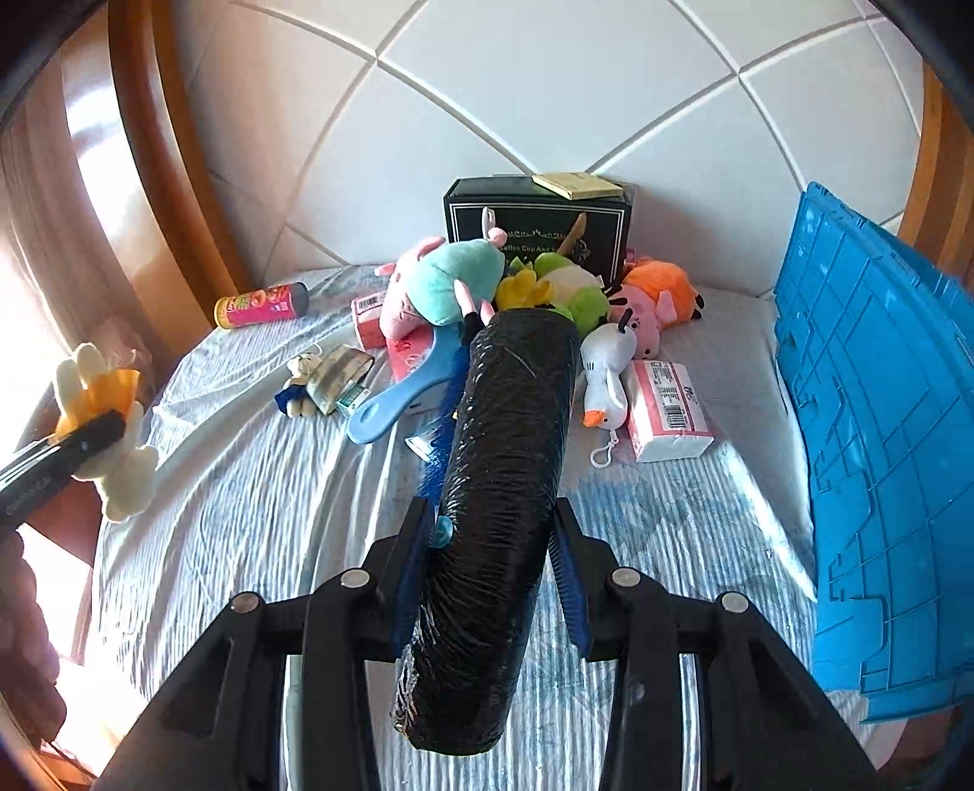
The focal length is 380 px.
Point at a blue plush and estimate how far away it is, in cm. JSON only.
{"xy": [475, 262], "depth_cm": 36.0}
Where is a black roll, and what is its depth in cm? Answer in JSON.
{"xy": [461, 660], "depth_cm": 8.6}
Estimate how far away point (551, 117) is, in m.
0.462
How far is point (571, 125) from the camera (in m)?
0.467
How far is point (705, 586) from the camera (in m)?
0.306
